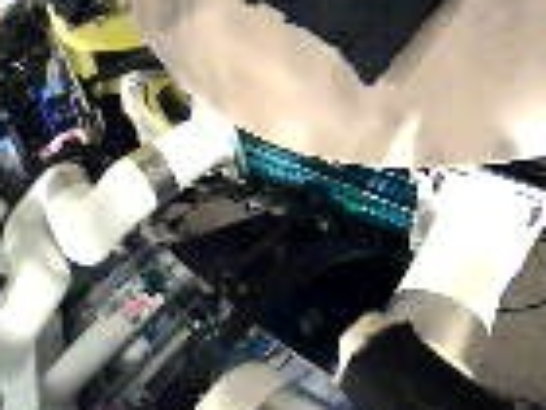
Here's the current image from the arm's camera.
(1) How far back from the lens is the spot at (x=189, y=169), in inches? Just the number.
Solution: 19.7
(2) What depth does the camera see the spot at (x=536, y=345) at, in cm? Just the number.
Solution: 115.2
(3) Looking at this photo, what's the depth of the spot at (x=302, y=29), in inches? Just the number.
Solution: 8.7
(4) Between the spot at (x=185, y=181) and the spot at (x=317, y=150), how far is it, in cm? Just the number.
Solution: 28.2
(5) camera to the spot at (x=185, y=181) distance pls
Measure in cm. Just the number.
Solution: 50.3
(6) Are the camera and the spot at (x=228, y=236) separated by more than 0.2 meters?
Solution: Yes.
